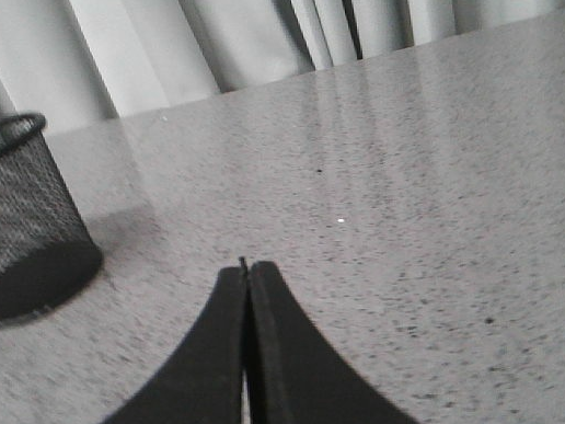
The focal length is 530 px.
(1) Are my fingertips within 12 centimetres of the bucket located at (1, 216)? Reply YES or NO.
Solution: NO.
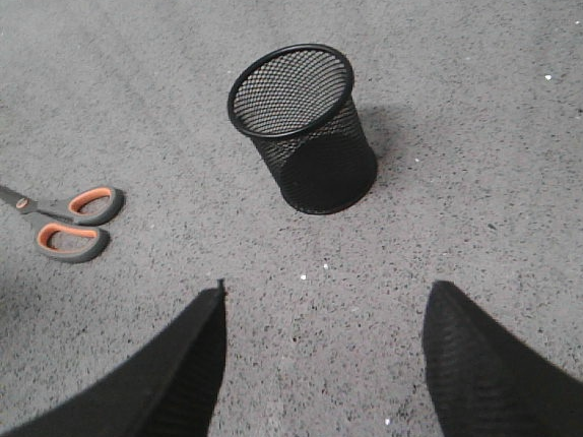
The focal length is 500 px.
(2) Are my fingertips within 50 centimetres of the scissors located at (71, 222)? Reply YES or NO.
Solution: YES.
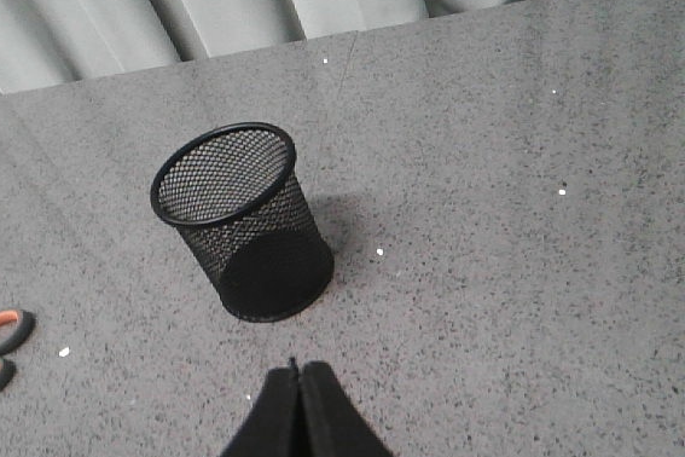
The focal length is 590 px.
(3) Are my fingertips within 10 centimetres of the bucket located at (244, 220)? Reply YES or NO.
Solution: NO.
